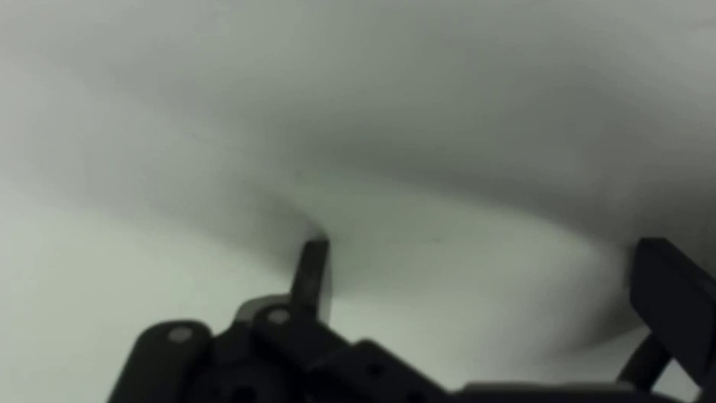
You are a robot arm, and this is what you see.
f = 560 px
How far into the scene is pixel (497, 149), counting from the camera (mm)? Leave out the unit.
Answer:
149
For pixel (221, 28) and pixel (409, 335), which is farther from the camera?
Answer:
pixel (409, 335)
How far does the camera sit from pixel (507, 245) (mm)? Leave out the unit.
Answer:
161
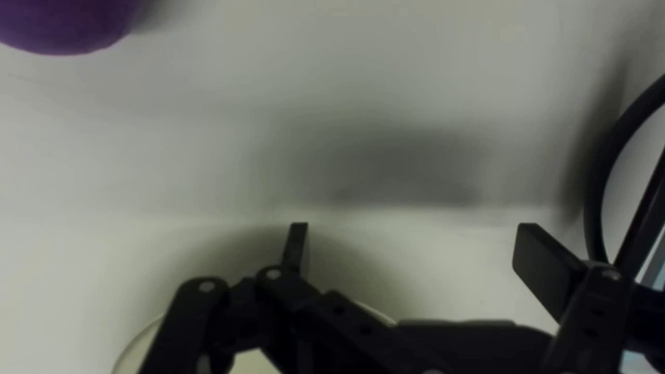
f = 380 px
How far into the scene is pixel (279, 126), counting from the camera (mm)? Leave out the unit.
Answer:
166
For pixel (186, 83) and pixel (594, 332), which is farther from the camera?
Answer:
pixel (186, 83)
How far does the camera sit from pixel (603, 260) (mm)? Leave out the unit.
Answer:
173
